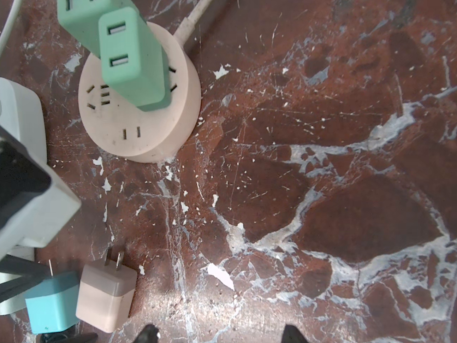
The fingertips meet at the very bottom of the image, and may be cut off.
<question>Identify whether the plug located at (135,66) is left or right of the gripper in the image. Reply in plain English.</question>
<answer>Relative to my fingers, the plug located at (135,66) is on my left.</answer>
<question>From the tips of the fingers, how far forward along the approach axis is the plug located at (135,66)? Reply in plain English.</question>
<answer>Looking down the gripper's axis, the fingertips are behind the plug located at (135,66) by 9.4 centimetres.</answer>
